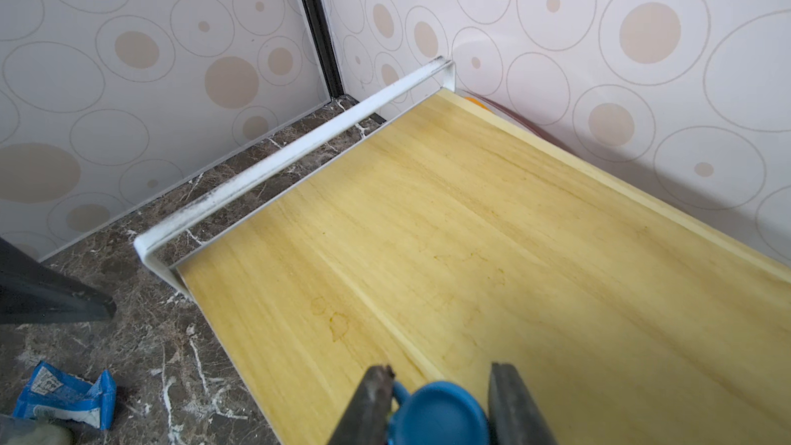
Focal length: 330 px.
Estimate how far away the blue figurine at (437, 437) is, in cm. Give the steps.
True span ≈ 2.4 cm
Edges: (387, 437), (489, 437)
Span in the image = 489 - 387 = 102 px
Distance = focal length · true span / span in the image = 330 · 2.4 / 102 = 7.8 cm
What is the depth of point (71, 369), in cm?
45.0
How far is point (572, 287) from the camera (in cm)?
15.4
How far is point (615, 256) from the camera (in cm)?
16.3
